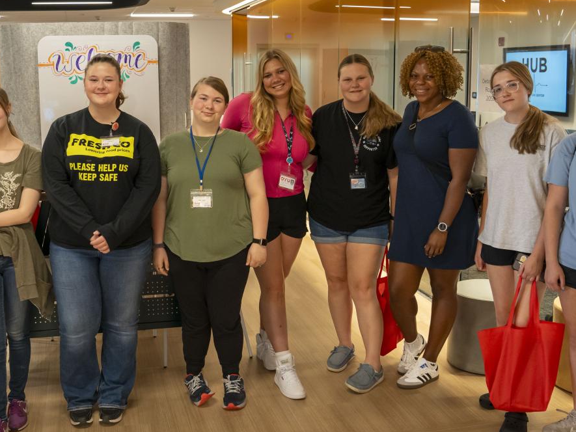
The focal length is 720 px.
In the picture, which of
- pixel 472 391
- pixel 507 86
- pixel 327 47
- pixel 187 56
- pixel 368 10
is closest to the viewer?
pixel 507 86

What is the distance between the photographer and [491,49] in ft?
15.4

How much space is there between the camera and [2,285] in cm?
302

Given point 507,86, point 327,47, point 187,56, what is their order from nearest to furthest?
point 507,86 < point 187,56 < point 327,47

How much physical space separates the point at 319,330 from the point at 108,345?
1.73 meters

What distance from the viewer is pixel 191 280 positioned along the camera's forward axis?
3.30 meters

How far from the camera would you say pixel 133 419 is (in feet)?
11.0

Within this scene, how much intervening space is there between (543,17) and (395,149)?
60.9 inches

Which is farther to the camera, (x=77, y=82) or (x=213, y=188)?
(x=77, y=82)

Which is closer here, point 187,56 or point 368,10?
point 187,56

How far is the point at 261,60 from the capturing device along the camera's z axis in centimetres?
358

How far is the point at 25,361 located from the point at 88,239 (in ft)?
2.32

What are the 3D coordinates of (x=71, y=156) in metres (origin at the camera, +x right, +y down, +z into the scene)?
(-0.92, -0.25, 2.97)

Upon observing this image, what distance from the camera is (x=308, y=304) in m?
5.24

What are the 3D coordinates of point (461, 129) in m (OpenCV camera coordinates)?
(0.79, -0.40, 3.36)

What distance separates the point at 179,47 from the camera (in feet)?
14.5

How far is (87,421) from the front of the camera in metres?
3.24

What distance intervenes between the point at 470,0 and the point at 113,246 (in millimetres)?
3040

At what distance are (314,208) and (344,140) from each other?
383 mm

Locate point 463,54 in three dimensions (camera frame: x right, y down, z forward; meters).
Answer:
(1.16, -1.08, 4.87)

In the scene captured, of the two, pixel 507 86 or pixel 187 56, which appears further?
pixel 187 56

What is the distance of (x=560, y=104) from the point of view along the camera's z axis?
4.31m

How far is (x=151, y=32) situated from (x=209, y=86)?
1379 millimetres
